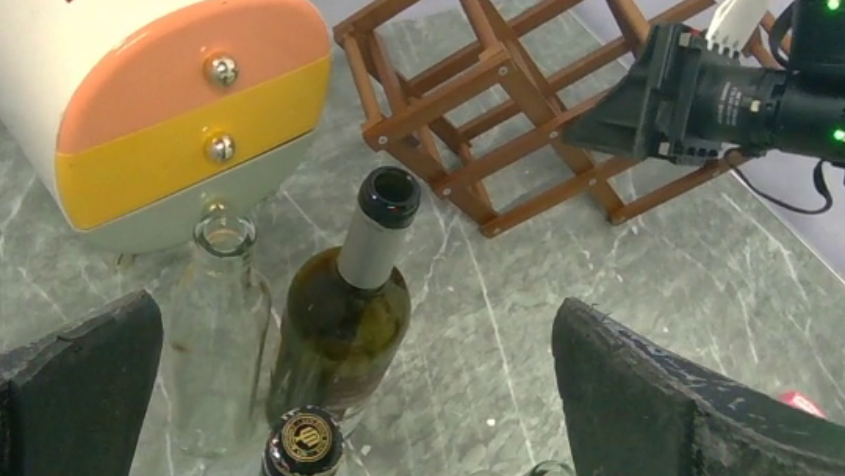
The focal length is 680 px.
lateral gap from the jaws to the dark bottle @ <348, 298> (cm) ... left 1.3
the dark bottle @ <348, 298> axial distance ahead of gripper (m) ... 0.121
